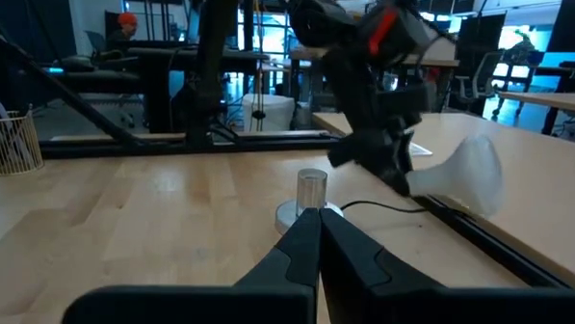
Operator: Distance from camera: which is greater, the surface at x=316, y=223 or the surface at x=215, y=34?
Robot: The surface at x=215, y=34
Operator: What's the range from the camera to the surface at x=21, y=173?
Robot: 0.589 m
Operator: Depth of the surface at x=25, y=315 from the viewer?
Robot: 0.278 m
Operator: Guess how far the surface at x=35, y=205 is from the lens.
Robot: 0.470 m
